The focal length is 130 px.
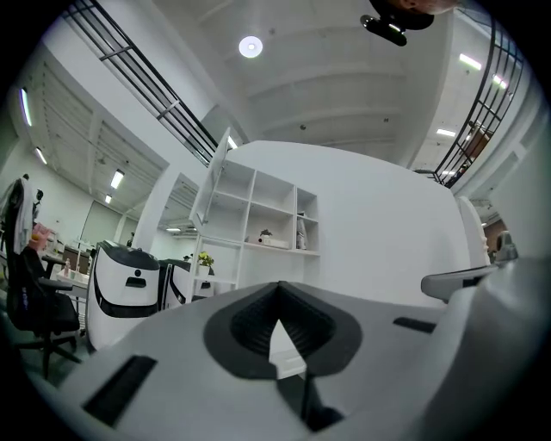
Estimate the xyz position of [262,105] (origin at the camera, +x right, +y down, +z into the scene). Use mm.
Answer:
(-448, -3697, 3375)

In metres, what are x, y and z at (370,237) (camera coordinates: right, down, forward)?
(1.012, 0.182, 1.213)

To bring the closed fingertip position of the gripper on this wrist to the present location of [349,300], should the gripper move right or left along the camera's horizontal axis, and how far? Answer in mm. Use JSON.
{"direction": "right", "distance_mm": 40}

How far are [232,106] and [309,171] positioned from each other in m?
3.316

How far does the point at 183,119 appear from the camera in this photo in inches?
71.37

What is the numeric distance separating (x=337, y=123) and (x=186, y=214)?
6.180m

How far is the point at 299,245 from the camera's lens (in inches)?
42.21

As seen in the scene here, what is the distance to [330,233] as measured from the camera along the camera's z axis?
1371 millimetres

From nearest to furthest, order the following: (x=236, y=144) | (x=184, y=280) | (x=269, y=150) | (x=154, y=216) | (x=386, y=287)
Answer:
(x=386, y=287), (x=184, y=280), (x=154, y=216), (x=269, y=150), (x=236, y=144)

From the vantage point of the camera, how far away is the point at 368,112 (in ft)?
10.104

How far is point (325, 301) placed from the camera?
73 millimetres

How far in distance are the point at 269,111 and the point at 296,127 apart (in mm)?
1132

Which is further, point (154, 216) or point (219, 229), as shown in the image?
point (154, 216)

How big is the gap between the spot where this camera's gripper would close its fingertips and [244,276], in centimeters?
153.5

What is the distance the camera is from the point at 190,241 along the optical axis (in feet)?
17.159

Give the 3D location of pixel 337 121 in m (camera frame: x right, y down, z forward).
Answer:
(2.117, -3.459, 3.638)

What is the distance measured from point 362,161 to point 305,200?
1.175 m

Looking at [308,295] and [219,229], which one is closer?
[308,295]

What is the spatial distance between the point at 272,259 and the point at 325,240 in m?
0.629

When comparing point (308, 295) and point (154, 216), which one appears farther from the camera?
point (154, 216)

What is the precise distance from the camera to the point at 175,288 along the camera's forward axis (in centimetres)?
107.2

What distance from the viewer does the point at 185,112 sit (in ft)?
5.940

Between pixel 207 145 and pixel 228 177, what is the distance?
2163 millimetres

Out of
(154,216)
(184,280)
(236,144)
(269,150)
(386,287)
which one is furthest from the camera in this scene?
(236,144)

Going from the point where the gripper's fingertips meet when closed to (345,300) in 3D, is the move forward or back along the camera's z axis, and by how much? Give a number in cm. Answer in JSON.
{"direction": "back", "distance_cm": 3.9}

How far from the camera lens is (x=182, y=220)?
4389mm

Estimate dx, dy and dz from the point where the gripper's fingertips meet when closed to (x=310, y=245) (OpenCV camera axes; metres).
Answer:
(0.323, 0.186, 1.115)
